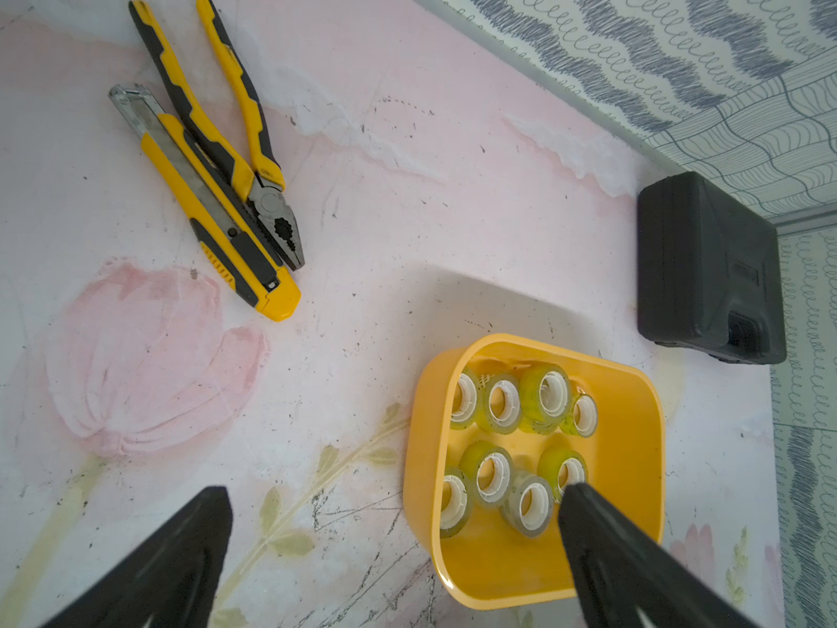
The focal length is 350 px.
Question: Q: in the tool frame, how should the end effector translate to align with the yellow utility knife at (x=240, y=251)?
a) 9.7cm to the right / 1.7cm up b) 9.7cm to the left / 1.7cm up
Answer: b)

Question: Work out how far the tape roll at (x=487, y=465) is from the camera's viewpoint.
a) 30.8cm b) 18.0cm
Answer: a)

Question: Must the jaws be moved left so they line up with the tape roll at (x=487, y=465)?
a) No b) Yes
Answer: a)

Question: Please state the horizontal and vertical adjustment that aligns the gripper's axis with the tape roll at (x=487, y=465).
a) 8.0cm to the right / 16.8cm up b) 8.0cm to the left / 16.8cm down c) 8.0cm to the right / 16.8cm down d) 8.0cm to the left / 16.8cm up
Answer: c)

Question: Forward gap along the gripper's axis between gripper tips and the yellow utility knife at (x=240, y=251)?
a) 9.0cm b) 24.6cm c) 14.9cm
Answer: c)

